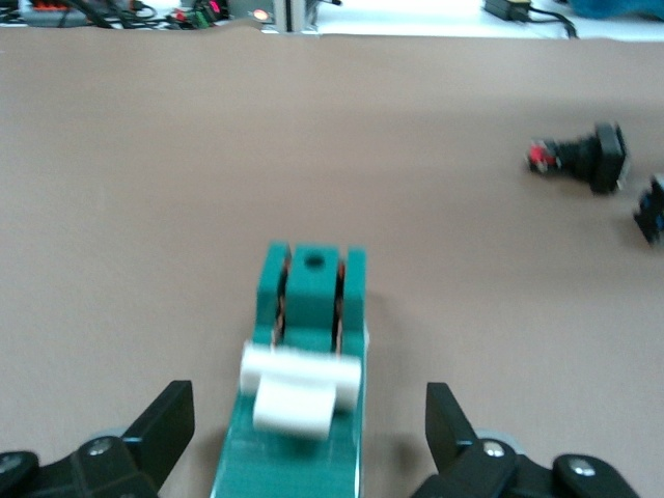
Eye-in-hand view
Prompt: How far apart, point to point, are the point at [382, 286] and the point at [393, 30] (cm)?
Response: Just about 56.6 centimetres.

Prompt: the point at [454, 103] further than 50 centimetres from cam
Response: No.

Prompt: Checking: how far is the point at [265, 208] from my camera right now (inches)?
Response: The point at [265, 208] sits about 10.6 inches away.

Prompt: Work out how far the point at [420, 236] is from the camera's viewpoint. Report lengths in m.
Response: About 0.251 metres from the camera.

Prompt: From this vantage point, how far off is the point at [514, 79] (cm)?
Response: The depth is 47.1 centimetres.

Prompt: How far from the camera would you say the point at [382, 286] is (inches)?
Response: It's roughly 8.6 inches from the lens.

